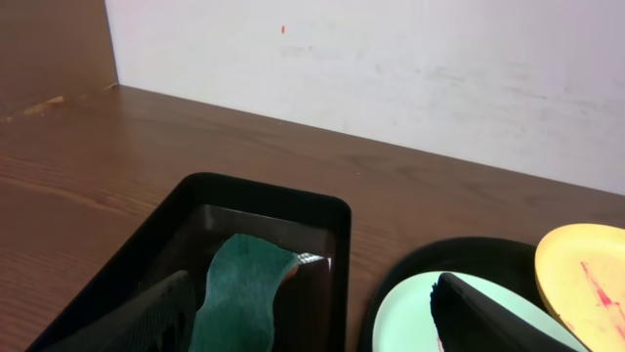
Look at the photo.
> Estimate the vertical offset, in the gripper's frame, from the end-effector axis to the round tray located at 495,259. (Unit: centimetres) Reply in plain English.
You'd move 17.0 cm down.
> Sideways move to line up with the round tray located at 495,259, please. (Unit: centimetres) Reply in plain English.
About 20.6 cm right, I think.
